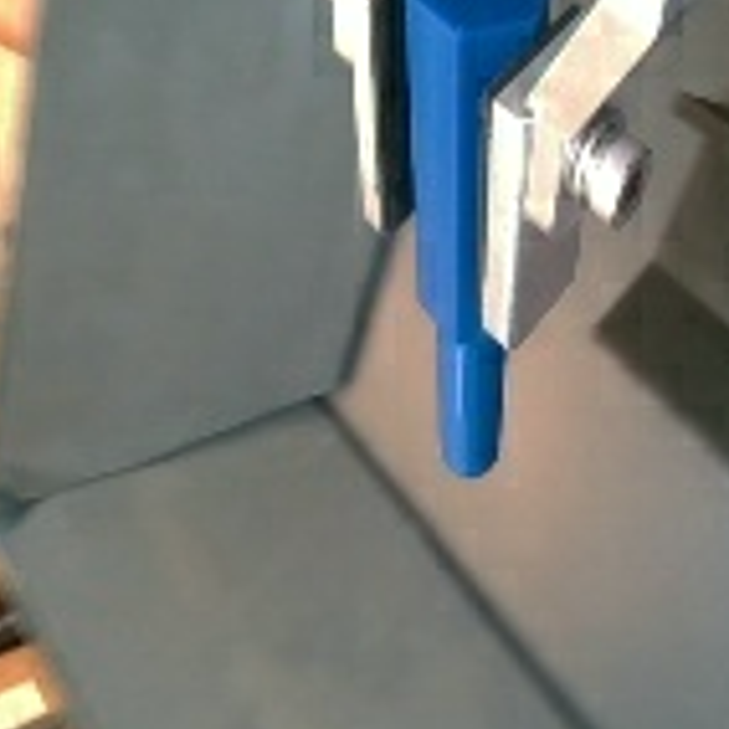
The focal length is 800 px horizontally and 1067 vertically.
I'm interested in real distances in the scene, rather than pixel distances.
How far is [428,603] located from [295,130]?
212 millimetres

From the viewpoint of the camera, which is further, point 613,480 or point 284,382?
point 284,382

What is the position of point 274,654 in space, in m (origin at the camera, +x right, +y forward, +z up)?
(-0.051, 0.460, -0.125)

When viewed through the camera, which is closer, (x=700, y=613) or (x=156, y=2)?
(x=700, y=613)

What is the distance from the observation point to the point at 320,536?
483 mm

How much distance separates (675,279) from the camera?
1.144 ft

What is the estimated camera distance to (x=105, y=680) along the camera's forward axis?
48.1 centimetres

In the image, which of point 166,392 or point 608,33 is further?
point 166,392

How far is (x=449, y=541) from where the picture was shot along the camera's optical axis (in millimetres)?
462

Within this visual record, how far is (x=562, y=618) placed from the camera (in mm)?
412

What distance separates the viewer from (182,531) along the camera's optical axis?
50.9 cm

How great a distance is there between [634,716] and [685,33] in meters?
0.245

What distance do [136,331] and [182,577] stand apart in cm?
11.7

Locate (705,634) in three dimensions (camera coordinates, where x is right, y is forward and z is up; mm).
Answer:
(158, 357, -94)

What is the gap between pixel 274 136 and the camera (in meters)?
0.452

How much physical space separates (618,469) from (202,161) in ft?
0.850

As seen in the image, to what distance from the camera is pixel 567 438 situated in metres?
0.401

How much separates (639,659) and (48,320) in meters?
0.369

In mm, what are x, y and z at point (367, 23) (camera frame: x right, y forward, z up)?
(1, 126, 40)

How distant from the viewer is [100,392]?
517 mm

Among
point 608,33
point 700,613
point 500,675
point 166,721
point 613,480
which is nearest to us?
point 608,33

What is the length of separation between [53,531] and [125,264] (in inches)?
5.83

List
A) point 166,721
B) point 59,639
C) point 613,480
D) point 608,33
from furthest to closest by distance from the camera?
point 59,639, point 166,721, point 613,480, point 608,33
